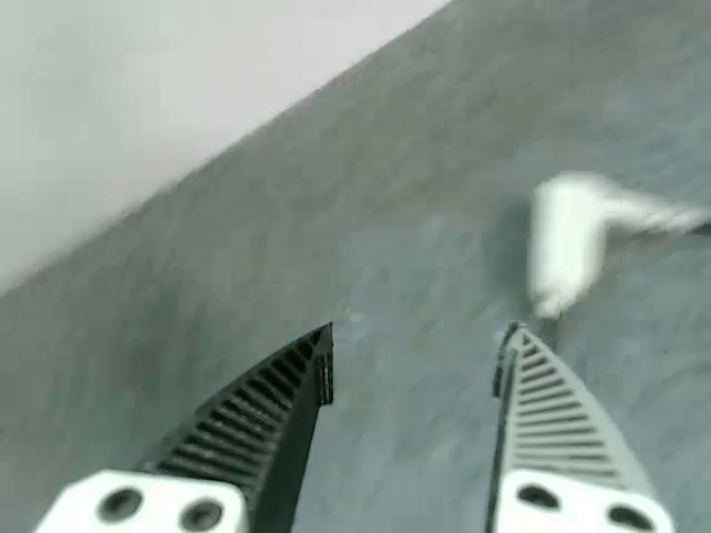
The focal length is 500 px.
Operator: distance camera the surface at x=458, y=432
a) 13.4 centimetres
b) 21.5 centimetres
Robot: b) 21.5 centimetres
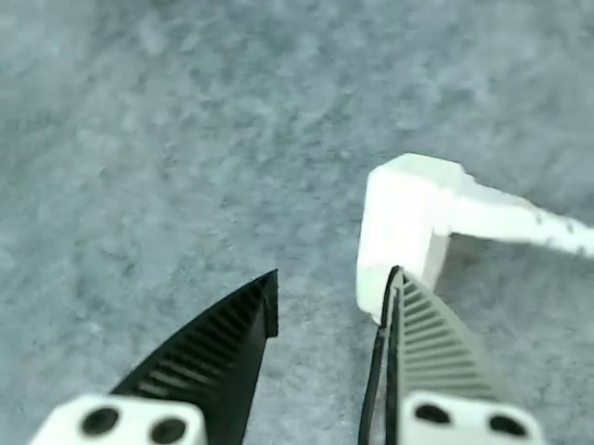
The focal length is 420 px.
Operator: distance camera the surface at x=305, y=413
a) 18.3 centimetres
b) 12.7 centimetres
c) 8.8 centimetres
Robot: a) 18.3 centimetres
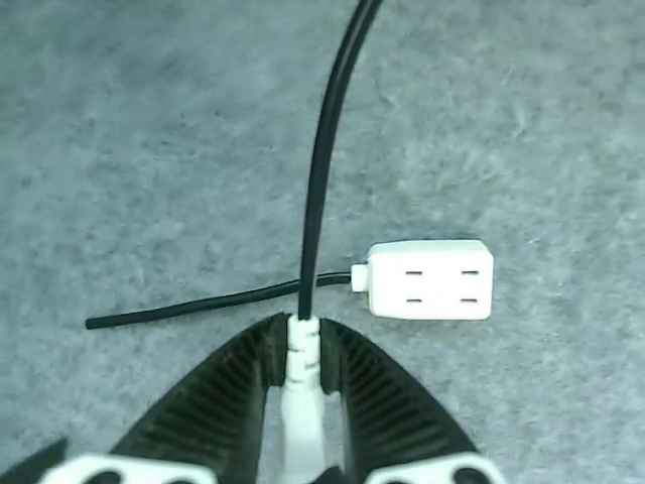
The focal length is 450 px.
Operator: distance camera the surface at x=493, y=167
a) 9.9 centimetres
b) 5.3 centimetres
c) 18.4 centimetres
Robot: c) 18.4 centimetres
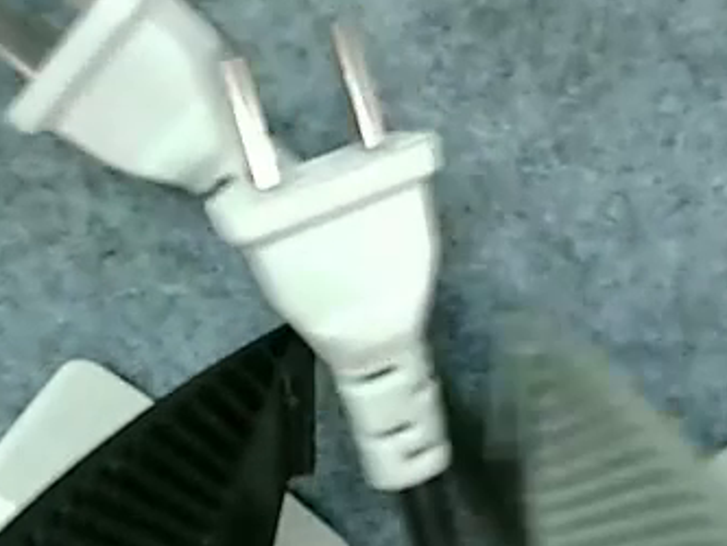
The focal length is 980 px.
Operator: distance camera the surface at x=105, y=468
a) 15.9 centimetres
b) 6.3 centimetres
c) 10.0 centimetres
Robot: c) 10.0 centimetres
